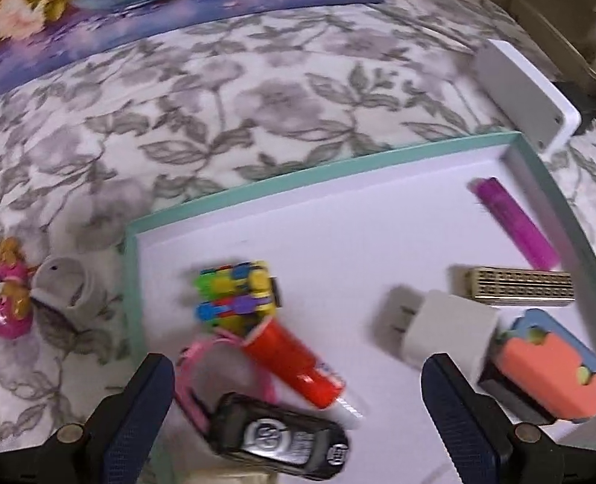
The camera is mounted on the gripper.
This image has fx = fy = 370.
### Distance from camera to the red tube located at x=297, y=358: does it exceed 0.4 metres? Return a boolean.
false

### Distance from camera to the purple lighter located at x=514, y=221: does it exceed 0.39 metres? Return a boolean.
false

### Distance from camera to the teal-rimmed white tray located at x=538, y=164: does it exceed 0.3 metres? Return a boolean.
false

### Distance from camera to the white charger located at x=441, y=327: does it exceed 0.1 metres? Return a boolean.
true

### Distance from camera to the orange-blue toy located at x=549, y=363: does it exceed 0.27 metres? Return a boolean.
false

